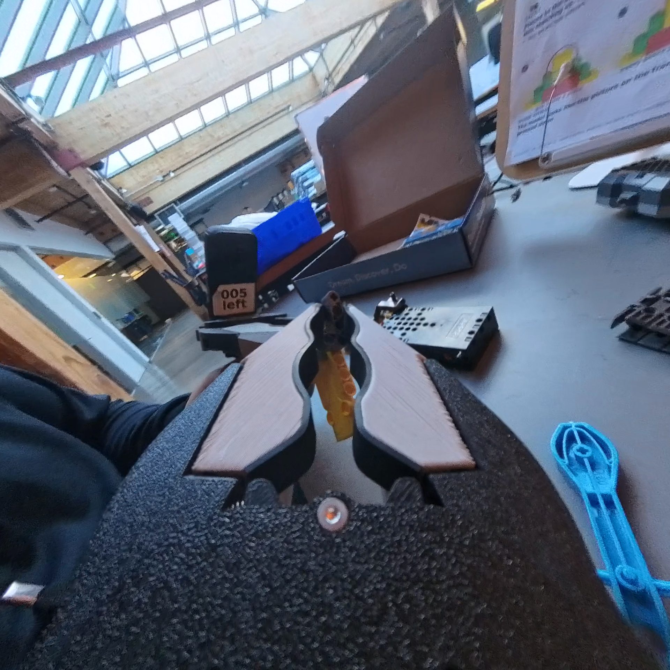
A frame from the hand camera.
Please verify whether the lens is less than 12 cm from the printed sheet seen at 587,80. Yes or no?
no
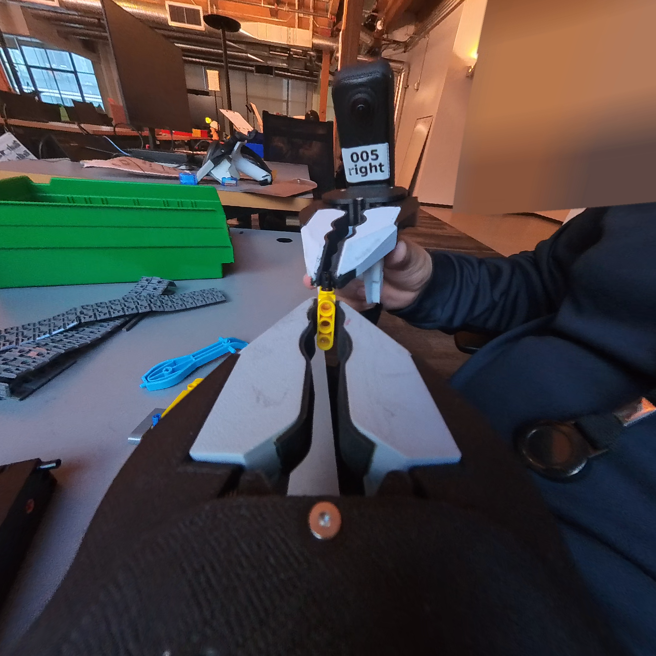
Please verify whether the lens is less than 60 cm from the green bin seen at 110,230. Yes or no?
yes
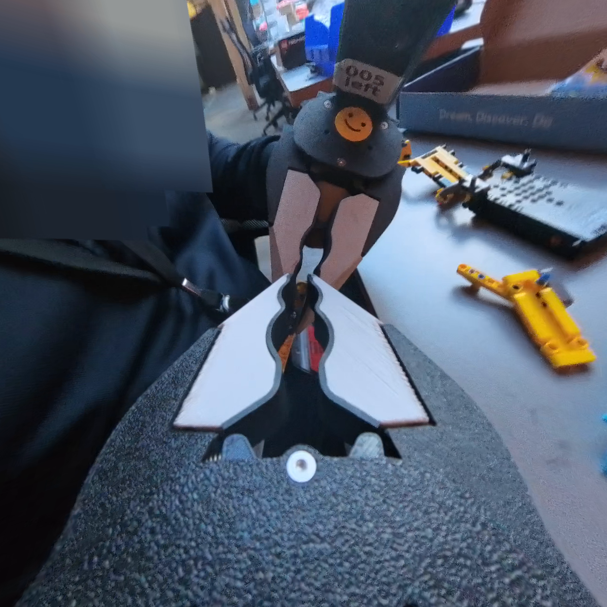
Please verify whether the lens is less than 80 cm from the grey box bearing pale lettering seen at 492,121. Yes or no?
yes
